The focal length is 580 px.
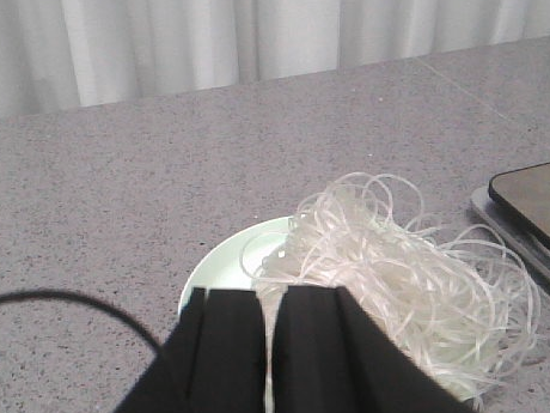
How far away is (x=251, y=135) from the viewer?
572 mm

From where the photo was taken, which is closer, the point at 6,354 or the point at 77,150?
the point at 6,354

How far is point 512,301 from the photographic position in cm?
38.1

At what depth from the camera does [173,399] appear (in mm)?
78

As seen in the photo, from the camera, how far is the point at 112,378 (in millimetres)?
338

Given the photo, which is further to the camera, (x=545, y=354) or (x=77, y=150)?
(x=77, y=150)

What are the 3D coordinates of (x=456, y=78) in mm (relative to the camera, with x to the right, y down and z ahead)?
(208, -147, 676)

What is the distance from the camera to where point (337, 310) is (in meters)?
0.108

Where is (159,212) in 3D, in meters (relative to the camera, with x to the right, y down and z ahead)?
(-0.093, 0.005, 0.470)

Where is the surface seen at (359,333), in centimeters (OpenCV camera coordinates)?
(1.4, 2.0, 9.5)

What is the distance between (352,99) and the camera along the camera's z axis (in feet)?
2.089

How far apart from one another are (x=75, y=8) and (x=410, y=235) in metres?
0.414

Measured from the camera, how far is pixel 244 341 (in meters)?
0.096

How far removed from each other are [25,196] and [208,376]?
1.482 ft

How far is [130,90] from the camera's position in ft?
2.150

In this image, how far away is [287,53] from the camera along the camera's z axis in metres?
0.690

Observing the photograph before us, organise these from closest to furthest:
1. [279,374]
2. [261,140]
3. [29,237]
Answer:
[279,374], [29,237], [261,140]

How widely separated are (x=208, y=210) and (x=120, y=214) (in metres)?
0.070

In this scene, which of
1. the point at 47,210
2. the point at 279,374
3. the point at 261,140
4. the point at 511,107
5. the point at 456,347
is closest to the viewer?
the point at 279,374

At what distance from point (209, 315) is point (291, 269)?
20.5 cm

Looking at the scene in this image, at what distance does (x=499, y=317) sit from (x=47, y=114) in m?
0.495

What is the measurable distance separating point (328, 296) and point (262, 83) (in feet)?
1.929

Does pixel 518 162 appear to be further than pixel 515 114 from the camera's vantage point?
No
